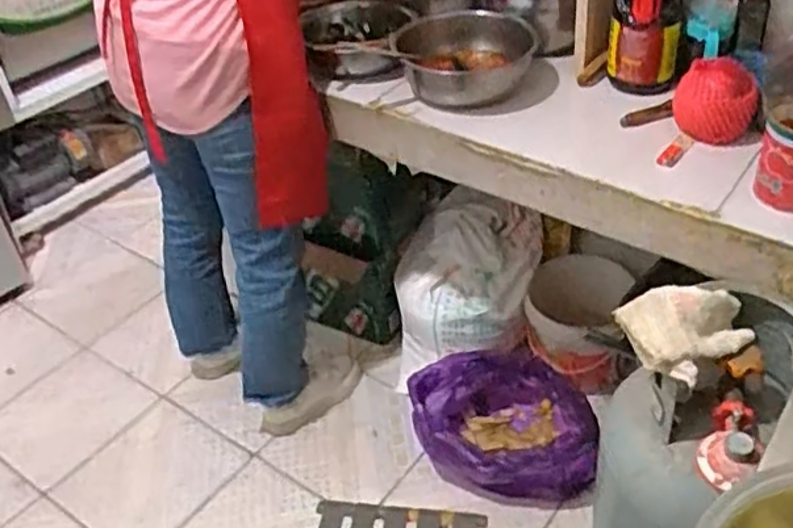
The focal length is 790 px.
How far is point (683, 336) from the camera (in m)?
0.935
